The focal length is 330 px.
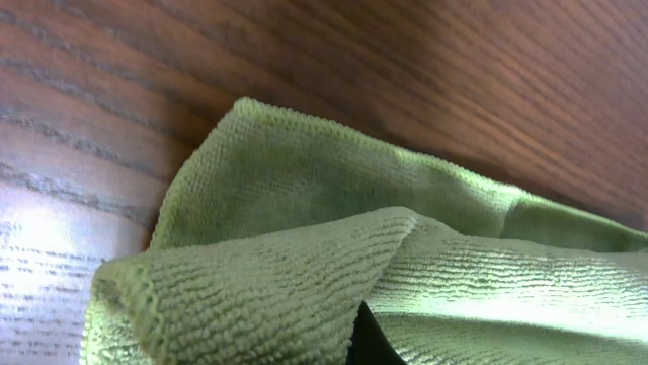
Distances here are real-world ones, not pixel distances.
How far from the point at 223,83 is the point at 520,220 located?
0.167 m

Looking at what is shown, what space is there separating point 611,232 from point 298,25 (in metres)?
0.233

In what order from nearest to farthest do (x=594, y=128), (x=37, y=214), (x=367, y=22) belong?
1. (x=37, y=214)
2. (x=367, y=22)
3. (x=594, y=128)

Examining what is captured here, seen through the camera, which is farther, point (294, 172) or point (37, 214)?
point (294, 172)

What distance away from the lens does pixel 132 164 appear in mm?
99

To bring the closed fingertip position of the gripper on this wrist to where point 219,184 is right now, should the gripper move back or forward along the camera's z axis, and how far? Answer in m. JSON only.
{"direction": "forward", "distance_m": 0.018}

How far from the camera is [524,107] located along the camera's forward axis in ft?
0.528

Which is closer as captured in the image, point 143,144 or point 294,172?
point 143,144

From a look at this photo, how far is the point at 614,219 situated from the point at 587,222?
0.045 m

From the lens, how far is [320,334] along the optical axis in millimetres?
71

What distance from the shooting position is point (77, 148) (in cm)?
9.2

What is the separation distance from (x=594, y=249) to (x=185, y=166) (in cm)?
24.3

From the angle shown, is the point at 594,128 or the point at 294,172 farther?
the point at 594,128

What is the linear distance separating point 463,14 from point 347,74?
0.058 metres

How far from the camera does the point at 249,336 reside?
6.8cm

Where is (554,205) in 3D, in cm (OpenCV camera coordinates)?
(12.8, 1.2, 18.3)

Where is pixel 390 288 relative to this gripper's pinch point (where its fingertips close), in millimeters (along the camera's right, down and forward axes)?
(25, 6, 30)

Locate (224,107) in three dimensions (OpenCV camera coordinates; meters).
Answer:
(-0.033, -0.024, 0.105)

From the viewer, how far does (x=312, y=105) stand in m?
0.117

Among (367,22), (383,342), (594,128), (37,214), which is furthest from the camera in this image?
(594,128)

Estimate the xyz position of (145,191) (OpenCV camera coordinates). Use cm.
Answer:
(-5.7, 0.2, 10.2)

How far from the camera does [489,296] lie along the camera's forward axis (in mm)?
145

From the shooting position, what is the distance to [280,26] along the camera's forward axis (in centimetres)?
10.6

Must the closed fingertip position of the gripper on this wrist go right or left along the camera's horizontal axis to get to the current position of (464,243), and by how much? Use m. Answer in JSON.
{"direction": "right", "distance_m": 0.059}

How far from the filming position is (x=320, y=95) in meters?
0.117

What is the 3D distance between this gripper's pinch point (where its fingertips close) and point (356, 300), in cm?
1.7

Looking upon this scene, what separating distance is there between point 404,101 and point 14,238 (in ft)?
0.443
